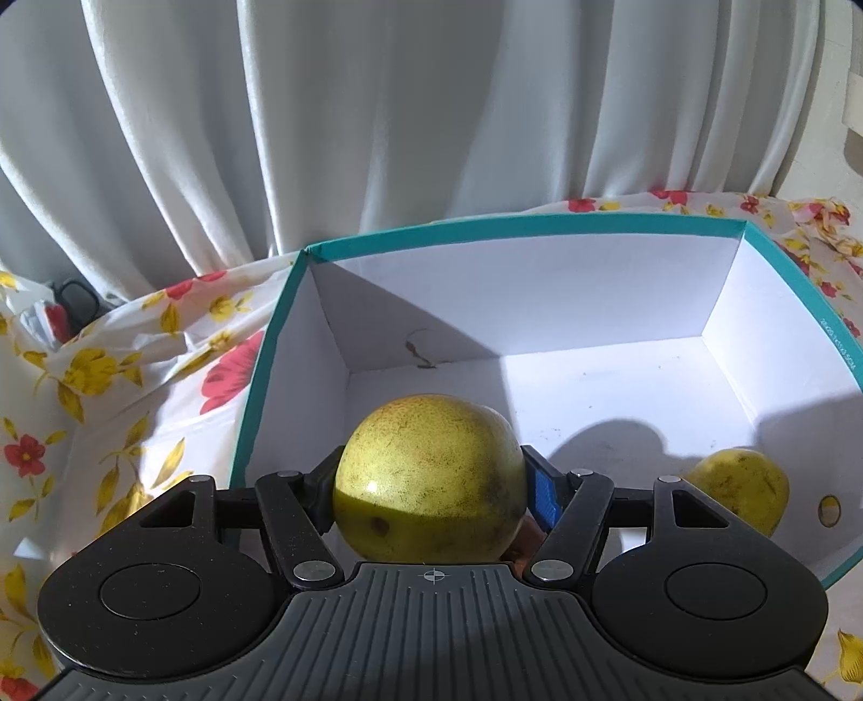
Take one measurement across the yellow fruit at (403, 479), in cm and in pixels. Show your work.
Actual size ~ 5.6 cm
Edge pixels: (334, 479), (526, 479)
Size in the image = 526 - 334 = 192 px
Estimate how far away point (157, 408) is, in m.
0.278
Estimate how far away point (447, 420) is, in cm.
11.1
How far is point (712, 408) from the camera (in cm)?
23.1
